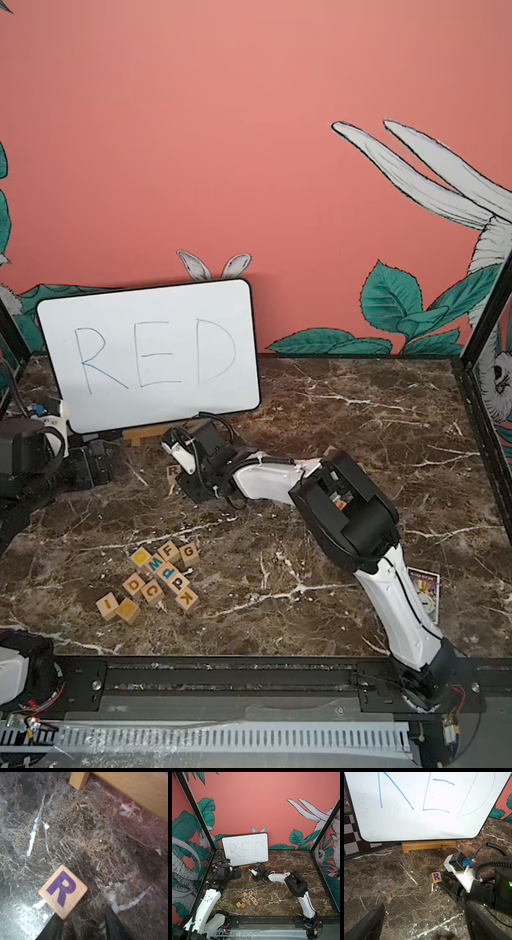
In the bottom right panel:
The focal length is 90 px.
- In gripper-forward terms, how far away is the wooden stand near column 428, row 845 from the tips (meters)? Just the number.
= 0.222
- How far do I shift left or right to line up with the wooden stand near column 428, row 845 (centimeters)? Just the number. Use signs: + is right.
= 1.5
